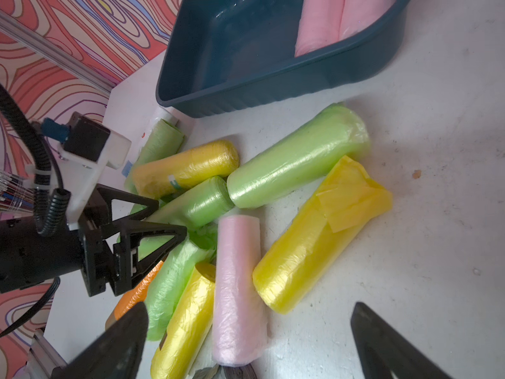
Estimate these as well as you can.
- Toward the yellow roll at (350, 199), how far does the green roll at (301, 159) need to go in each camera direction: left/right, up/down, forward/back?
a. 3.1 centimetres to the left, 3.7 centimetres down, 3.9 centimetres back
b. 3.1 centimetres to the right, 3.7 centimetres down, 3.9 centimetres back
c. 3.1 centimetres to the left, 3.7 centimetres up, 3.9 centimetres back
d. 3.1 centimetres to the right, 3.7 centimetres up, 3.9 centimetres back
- b. 3.1 centimetres to the right, 3.7 centimetres down, 3.9 centimetres back
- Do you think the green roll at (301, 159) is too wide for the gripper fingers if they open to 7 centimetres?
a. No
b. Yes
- a. No
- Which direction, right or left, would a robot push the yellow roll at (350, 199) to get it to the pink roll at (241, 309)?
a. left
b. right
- a. left
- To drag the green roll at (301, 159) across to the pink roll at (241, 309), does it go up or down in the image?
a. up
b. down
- b. down
